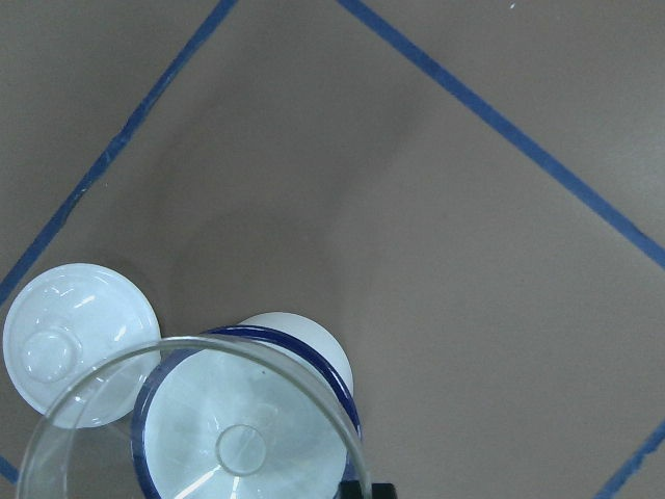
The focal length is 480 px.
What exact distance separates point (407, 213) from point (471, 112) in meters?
0.076

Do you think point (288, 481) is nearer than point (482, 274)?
Yes

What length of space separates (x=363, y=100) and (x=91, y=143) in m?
0.184

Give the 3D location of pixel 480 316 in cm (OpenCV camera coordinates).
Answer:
(9.6, 4.2, 31.3)

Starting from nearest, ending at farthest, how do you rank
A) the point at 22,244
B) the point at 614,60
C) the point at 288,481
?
the point at 288,481
the point at 614,60
the point at 22,244

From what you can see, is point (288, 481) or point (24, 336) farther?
point (24, 336)

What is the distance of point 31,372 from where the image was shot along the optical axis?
299 millimetres

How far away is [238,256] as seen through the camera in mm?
321

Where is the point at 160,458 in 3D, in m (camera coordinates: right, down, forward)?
(-0.074, 0.088, 0.206)

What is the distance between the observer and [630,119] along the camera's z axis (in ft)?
1.002

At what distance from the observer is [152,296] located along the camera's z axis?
0.325 meters

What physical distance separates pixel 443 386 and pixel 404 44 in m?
0.223

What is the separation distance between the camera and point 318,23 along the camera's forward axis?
0.315m

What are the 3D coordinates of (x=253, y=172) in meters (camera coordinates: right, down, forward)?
(-0.053, -0.053, 0.320)

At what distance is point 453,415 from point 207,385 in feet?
0.591

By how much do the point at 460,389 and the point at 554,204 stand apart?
0.134 metres

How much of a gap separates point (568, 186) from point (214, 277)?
23.7 centimetres

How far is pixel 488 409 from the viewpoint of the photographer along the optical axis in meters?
0.315

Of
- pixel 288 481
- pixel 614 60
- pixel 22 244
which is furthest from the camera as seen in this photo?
pixel 22 244

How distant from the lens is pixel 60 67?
325mm

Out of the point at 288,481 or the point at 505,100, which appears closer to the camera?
the point at 288,481

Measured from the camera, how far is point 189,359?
0.207m

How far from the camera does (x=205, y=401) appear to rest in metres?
0.204
